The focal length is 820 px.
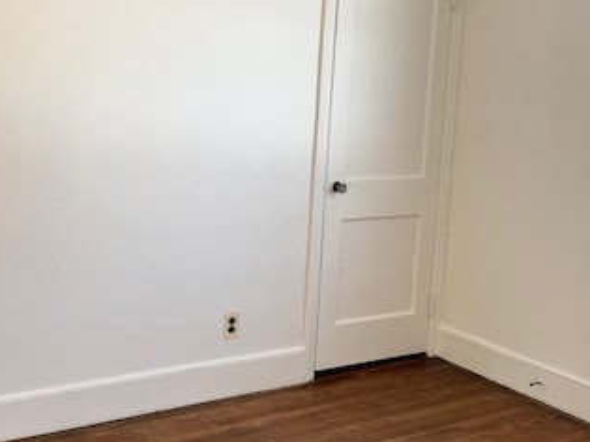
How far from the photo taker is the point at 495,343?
398cm

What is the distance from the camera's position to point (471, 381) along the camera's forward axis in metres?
3.97

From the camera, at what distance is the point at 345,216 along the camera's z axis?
3.83 metres

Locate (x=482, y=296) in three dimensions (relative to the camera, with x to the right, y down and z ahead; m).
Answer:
(0.90, 0.36, 4.03)

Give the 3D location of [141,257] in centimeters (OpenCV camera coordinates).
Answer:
(-61, 14, 327)

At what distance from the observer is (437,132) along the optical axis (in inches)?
159

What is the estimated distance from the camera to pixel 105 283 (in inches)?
126

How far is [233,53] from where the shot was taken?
334cm

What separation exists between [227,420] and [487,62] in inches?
79.5

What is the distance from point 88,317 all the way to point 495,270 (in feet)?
6.25

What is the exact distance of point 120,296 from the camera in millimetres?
3255

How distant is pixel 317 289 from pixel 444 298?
0.79 m

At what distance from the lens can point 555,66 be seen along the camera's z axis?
358cm

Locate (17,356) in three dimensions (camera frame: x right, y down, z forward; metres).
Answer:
(-1.02, 0.50, 3.06)

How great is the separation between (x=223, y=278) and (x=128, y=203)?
0.56m

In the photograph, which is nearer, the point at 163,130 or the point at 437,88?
the point at 163,130

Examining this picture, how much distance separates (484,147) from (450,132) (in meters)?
0.20

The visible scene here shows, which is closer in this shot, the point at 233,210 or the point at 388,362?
the point at 233,210

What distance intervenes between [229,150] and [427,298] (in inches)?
55.6

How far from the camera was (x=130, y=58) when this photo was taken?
309cm

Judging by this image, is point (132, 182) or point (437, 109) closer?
point (132, 182)
